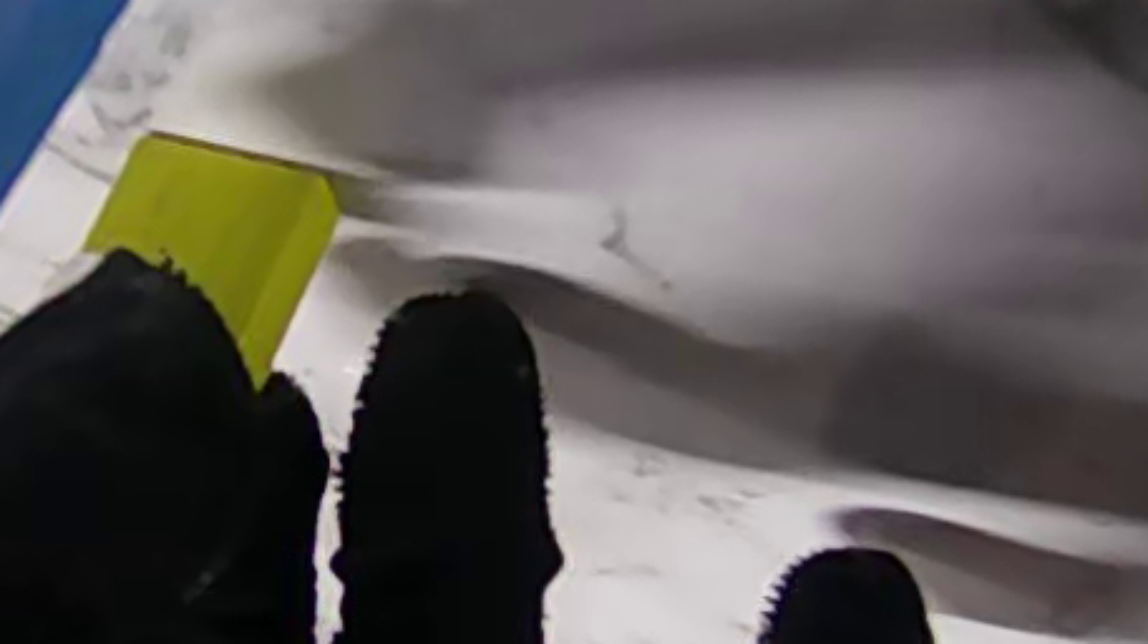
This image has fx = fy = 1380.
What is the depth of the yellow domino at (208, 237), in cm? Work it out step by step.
Physical size ~ 2.0 cm
Endpoints: (111, 192), (305, 282)
Size in pixels = sqrt((305 - 111)**2 + (282 - 192)**2) = 214 px
Distance from the camera = focal length * physical size / size in pixels = 1380 * 2.0 / 214 = 12.9 cm
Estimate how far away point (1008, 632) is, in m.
0.15
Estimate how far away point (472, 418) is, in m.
0.11
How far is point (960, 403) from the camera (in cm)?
11.7
